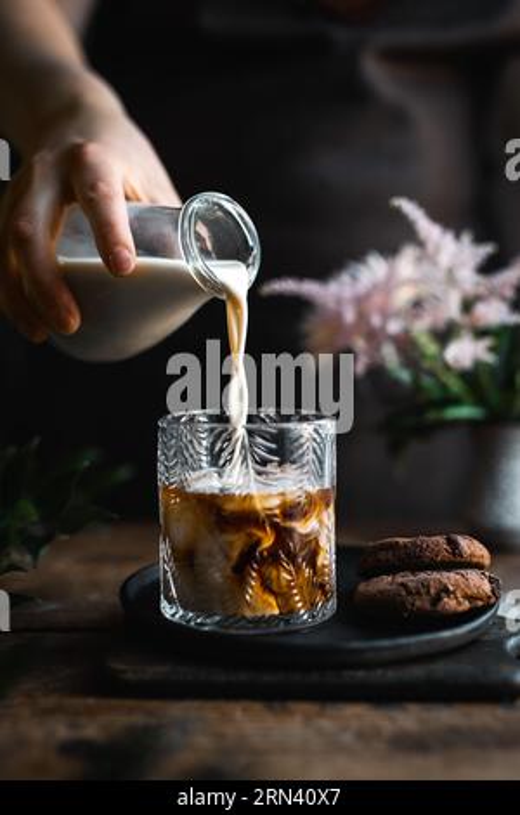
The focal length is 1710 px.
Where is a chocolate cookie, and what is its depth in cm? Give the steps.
Pixel: (427, 593)
Opposite edges: (354, 599), (498, 588)
Size in pixels = sqrt((498 - 354)**2 + (599 - 588)**2) = 144 px
True size ~ 6.5 cm
Depth = focal length * true size / size in pixels = 1710 * 6.5 / 144 = 77.2 cm
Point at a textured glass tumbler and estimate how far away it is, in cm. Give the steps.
Pixel: (248, 522)
Opposite edges: (248, 418), (250, 632)
Size in pixels = sqrt((250 - 248)**2 + (632 - 418)**2) = 214 px
True size ~ 9.8 cm
Depth = focal length * true size / size in pixels = 1710 * 9.8 / 214 = 78.3 cm
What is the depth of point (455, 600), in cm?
76.4
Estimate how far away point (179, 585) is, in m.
0.79
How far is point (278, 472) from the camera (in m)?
0.80
